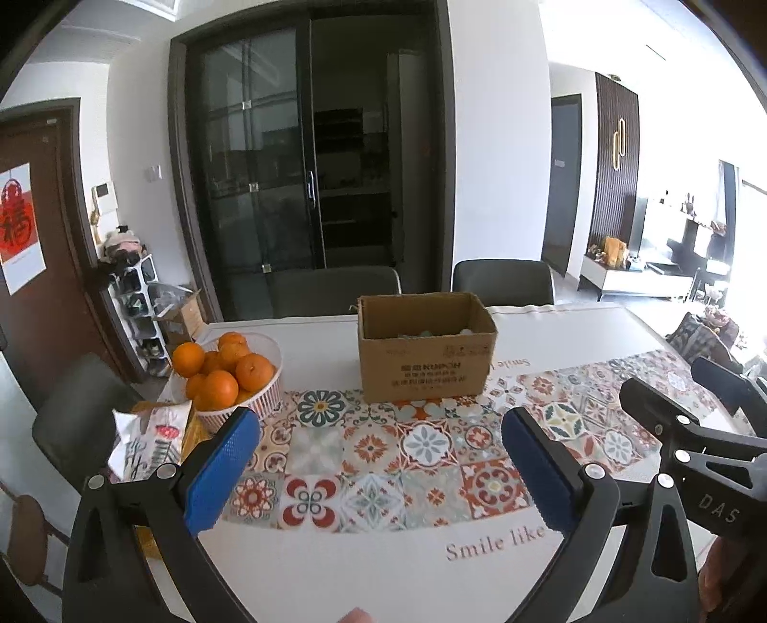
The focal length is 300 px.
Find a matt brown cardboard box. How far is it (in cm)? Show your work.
Position in the image: (426, 364)
Endpoints: (358, 349), (495, 344)
Size in pixels = sqrt((495 - 358)**2 + (349 - 344)**2) = 137 px
Real size ~ 22.9 cm
Depth = focal length * real size / size in pixels = 300 * 22.9 / 137 = 50.1 cm
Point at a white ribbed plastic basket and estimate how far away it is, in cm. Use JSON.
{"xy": [261, 399], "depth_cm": 48.3}
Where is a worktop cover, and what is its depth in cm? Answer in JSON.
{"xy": [384, 565], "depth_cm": 28.8}
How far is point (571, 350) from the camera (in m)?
0.640
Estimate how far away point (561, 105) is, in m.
2.205
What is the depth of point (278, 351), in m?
0.579
